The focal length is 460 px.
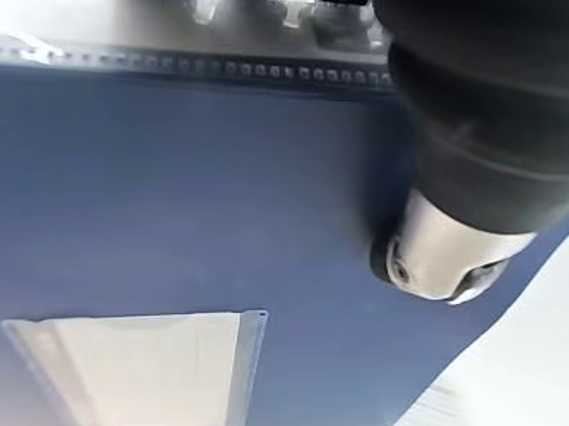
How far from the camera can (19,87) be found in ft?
0.240

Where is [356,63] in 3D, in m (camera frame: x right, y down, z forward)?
(0.013, -0.027, 0.081)

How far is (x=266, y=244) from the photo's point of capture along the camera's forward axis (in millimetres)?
106

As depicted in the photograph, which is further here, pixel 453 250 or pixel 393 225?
pixel 393 225

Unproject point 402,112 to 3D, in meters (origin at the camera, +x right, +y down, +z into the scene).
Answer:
(0.021, -0.018, 0.082)

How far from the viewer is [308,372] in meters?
0.158

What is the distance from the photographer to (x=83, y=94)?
75 millimetres

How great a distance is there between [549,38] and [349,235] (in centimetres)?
6.2

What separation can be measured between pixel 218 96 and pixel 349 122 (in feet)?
0.078

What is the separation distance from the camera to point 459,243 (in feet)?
0.261

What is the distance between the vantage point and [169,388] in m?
0.158

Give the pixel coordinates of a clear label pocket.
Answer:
[136,370]

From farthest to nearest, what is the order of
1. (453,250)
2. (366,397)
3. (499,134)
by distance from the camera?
(366,397), (453,250), (499,134)

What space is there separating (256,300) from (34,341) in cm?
6.3

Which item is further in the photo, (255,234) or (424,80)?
(255,234)

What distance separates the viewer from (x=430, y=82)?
0.211 feet

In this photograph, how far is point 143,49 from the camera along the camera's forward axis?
0.076 metres

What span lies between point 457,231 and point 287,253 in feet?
0.142
